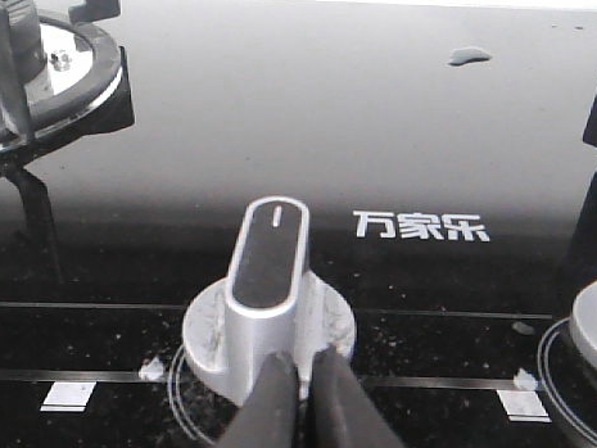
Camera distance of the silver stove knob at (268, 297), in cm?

12.9 centimetres

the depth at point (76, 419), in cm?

16.4 centimetres

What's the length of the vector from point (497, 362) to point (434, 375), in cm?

2.0 centimetres

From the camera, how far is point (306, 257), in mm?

145 millimetres

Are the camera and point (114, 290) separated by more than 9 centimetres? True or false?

True

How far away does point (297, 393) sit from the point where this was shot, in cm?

9.6 centimetres

